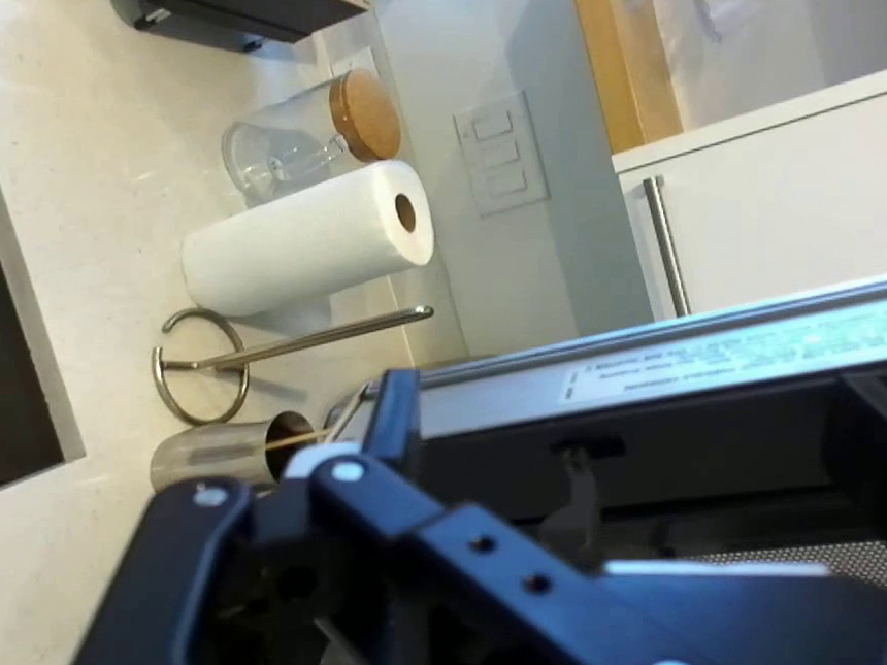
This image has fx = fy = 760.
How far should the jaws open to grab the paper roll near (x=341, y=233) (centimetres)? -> 11.8 centimetres
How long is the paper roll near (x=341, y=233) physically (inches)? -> 11.8 inches
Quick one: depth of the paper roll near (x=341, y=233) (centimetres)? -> 80.1 centimetres
